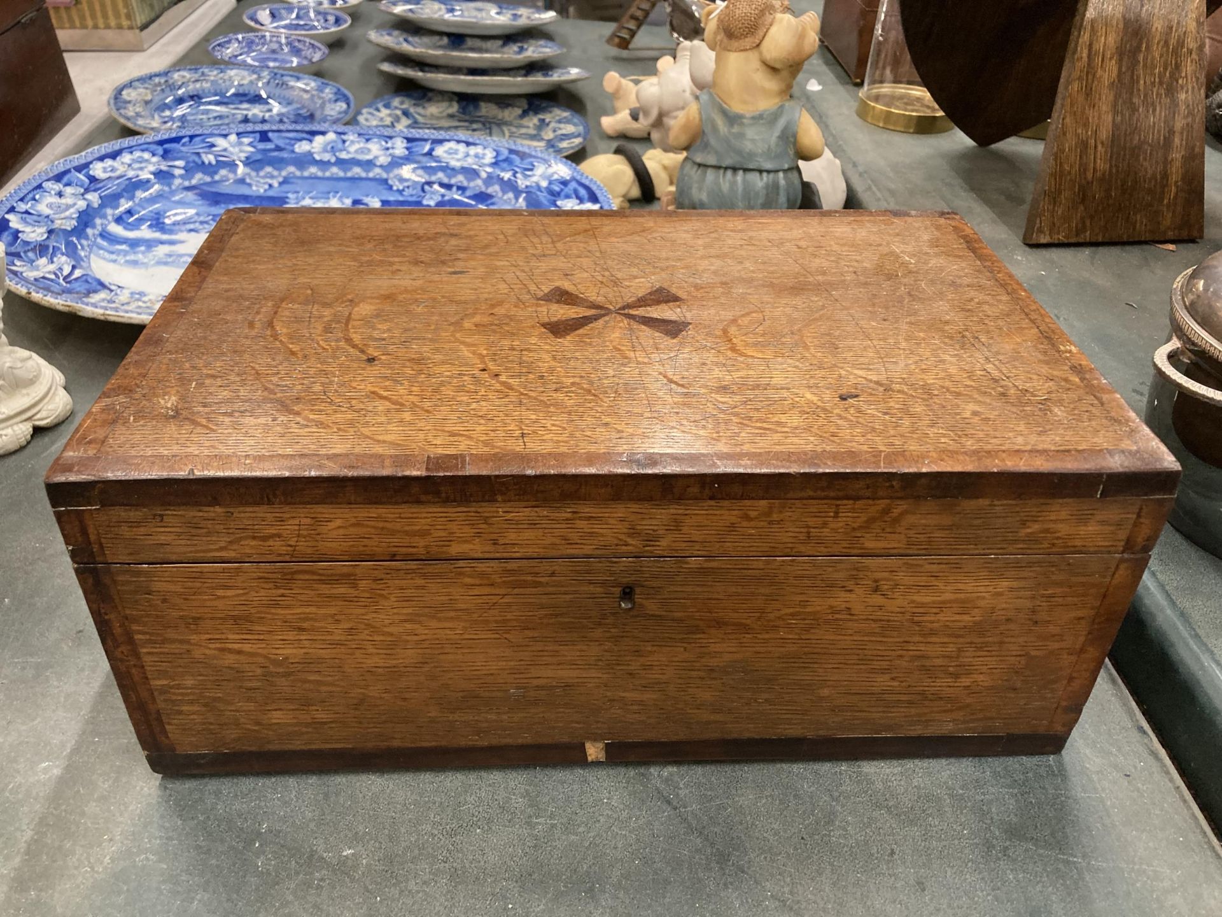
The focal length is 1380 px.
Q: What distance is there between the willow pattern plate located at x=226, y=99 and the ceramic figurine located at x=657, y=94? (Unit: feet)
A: 1.3
